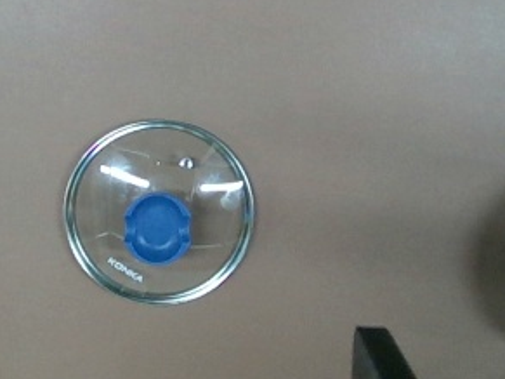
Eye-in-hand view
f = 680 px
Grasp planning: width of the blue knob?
5.3 cm.

